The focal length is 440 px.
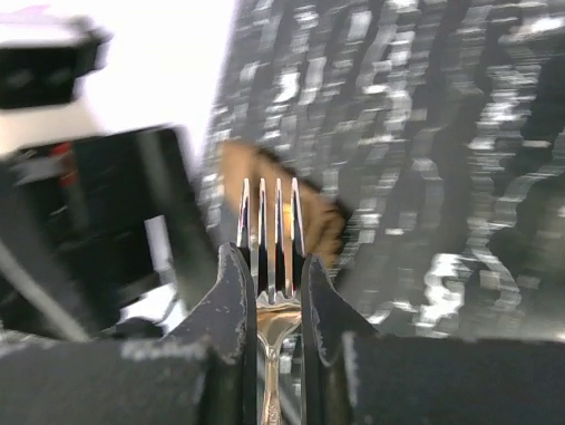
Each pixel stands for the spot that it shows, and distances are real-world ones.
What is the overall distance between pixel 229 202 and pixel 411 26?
14.41 inches

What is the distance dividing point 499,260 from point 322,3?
1.148ft

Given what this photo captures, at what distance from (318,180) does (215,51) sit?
1.345ft

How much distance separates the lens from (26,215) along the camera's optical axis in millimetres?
182

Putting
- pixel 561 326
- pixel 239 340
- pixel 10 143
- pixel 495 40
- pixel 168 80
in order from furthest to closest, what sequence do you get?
pixel 168 80 → pixel 495 40 → pixel 561 326 → pixel 10 143 → pixel 239 340

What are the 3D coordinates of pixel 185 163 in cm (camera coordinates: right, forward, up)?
(-5.2, 23.7, 2.7)

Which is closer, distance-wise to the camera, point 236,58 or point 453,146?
point 453,146

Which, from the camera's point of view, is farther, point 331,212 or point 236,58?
point 236,58

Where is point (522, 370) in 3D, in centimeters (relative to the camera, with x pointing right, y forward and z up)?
(1.8, 3.2, -1.2)

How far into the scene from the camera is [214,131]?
0.724m

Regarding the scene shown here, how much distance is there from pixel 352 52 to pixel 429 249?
216 millimetres

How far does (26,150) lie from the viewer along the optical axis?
203 mm

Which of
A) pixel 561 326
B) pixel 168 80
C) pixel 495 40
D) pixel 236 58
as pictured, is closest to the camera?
pixel 561 326

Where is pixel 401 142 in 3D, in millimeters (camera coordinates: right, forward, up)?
(99, 359, 58)

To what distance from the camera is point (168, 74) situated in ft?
2.402

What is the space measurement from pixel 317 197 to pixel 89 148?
24.6 cm

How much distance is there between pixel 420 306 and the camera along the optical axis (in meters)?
0.325

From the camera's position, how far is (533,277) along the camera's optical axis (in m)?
0.256

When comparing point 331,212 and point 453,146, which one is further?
point 331,212

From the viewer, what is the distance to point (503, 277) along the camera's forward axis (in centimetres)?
27.2

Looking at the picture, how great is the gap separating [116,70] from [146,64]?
0.160ft

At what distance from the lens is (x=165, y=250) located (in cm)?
25.8

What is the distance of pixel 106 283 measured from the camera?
229 millimetres
